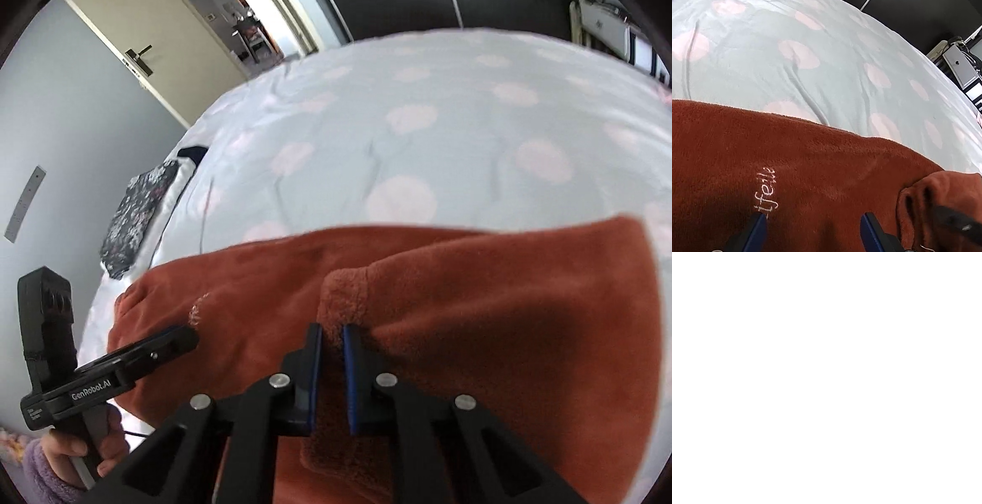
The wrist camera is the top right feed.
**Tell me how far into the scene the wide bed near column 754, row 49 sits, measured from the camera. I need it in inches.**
11 in

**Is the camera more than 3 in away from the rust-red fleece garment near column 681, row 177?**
yes

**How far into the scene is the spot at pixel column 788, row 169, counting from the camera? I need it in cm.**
15 cm

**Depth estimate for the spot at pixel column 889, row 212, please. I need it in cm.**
18 cm

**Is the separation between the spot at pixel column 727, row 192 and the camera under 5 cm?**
no

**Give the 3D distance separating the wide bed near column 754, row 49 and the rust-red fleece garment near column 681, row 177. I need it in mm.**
222 mm

